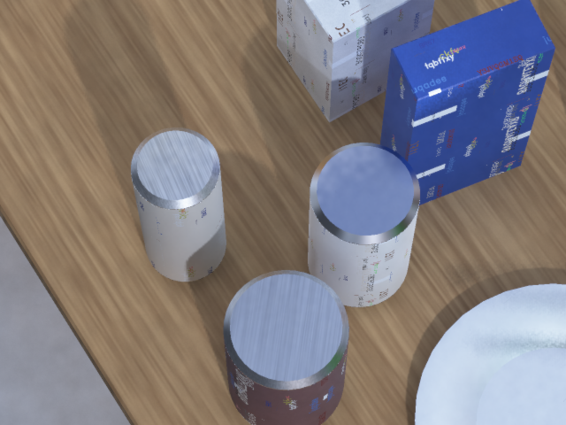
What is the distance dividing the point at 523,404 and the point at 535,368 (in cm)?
2.5

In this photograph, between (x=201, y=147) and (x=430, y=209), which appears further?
(x=430, y=209)

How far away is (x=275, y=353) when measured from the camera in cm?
107.0

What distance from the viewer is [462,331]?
1.175 m

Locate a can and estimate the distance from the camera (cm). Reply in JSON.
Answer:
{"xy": [286, 349], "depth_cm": 107.1}

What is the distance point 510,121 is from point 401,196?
0.341 ft

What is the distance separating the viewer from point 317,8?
1.144 m

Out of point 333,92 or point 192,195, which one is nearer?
point 192,195

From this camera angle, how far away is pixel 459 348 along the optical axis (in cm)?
117.2

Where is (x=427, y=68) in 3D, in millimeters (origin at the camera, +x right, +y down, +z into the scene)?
(84, -83, 1067)

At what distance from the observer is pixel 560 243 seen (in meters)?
1.213

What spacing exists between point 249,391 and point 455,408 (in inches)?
5.75

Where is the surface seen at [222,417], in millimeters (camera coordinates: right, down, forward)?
(-39, 130, 1169)

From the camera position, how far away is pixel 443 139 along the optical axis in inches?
44.56

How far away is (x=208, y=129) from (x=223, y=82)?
0.120ft

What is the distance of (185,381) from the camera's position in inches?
46.37

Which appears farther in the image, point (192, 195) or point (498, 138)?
point (498, 138)

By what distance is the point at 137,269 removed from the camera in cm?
120.6
